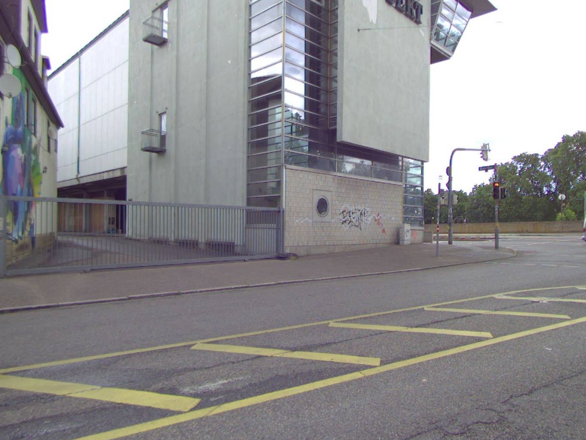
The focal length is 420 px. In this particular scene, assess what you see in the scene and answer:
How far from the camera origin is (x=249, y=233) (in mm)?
16719

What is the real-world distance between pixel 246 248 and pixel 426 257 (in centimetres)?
708

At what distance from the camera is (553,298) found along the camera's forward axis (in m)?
8.09

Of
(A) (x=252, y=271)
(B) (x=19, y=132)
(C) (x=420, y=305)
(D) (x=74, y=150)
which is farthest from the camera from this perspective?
(B) (x=19, y=132)

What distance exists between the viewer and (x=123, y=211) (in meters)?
23.6

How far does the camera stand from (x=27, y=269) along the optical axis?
10.6 metres

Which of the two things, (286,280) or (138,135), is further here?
(138,135)

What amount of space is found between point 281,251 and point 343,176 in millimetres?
5603

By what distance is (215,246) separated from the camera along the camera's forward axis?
18.4 m

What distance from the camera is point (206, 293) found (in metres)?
8.55

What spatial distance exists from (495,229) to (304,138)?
35.8m

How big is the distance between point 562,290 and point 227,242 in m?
12.3

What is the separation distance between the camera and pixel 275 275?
37.5 feet

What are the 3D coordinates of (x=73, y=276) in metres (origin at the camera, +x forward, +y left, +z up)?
(9.95, 5.21, -1.29)

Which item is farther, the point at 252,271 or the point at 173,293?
the point at 252,271

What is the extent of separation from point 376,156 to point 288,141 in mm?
6616

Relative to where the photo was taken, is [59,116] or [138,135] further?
[59,116]

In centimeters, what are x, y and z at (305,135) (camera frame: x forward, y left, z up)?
(1959, -55, 377)

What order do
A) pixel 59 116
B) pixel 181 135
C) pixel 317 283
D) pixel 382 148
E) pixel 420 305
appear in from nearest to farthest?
pixel 420 305 → pixel 317 283 → pixel 181 135 → pixel 382 148 → pixel 59 116

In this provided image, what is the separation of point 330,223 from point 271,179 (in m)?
4.58

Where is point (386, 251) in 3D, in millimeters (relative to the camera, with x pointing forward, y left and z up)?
(18505, -4022, -1303)

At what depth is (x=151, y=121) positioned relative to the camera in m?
21.8

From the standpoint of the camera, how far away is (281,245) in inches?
716
